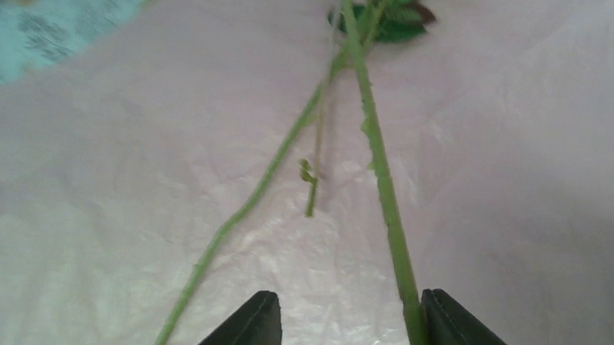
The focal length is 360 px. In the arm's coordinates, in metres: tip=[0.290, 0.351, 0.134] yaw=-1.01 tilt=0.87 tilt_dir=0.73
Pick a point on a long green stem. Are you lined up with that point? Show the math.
Long green stem: at (404, 270)
Where the gripper would land if lowered straight down: (400, 323)
Error right in the picture ≈ 0.004 m
Error up in the picture ≈ 0.028 m
Picture right, in the arm's axes = (cos(yaw), sin(yaw)) = (cos(-1.01), sin(-1.01)) = (0.532, -0.847)
Picture up, in the arm's axes = (-sin(yaw), cos(yaw)) = (0.847, 0.532)
Move = error right * picture right + error up * picture up = 0.004 * (0.532, -0.847) + 0.028 * (0.847, 0.532) = (0.026, 0.012) m
New position = tip + move = (0.290, 0.351) + (0.026, 0.012) = (0.316, 0.363) m
Distance to move = sqrt(0.026^2 + 0.012^2) = 0.029 m
Lined up (within 0.02 m)? 0.029 >= 0.02, so no
